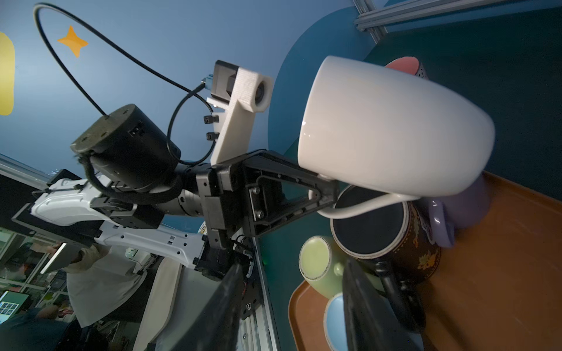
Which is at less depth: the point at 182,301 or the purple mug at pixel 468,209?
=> The purple mug at pixel 468,209 is the nearer one.
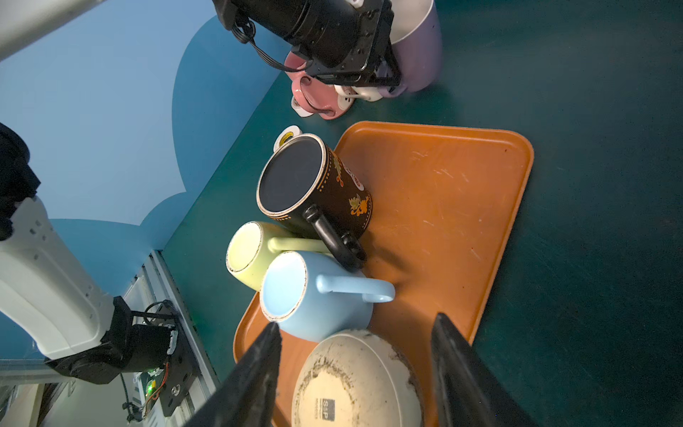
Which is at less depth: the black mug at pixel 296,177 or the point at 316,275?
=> The point at 316,275 is the nearer one.
